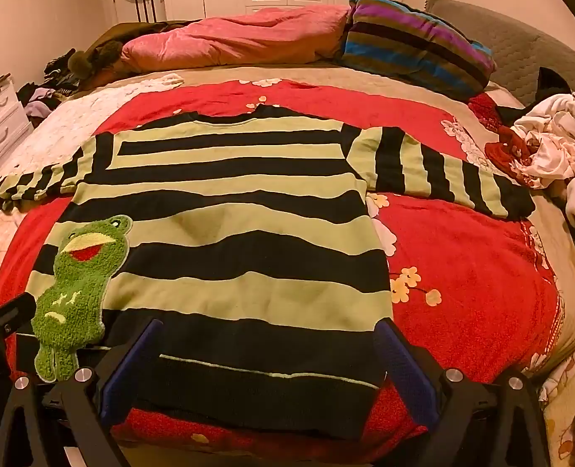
**Question:** How far from the camera would you say point (x=353, y=129) is in meters? Number only.
**Answer:** 0.420

**Question:** Need depth of point (x=195, y=202) from the camera. Give it in meters. Number only.
**Answer:** 0.283

**Question:** Work out how far point (x=323, y=265) is from the camera's viewpoint. Give it in meters. Number only.
**Answer:** 0.231

